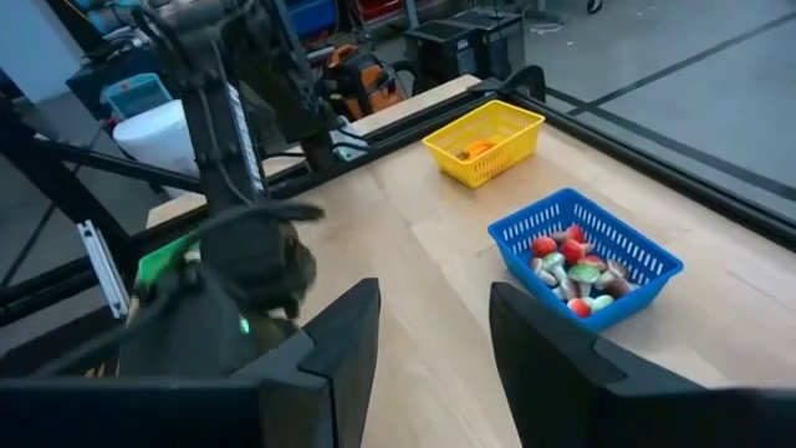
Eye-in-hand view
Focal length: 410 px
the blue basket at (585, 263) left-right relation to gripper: right
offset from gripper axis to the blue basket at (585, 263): 17.8 centimeters right; 12.5 centimeters down
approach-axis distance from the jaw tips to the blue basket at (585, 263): 27.7 centimeters
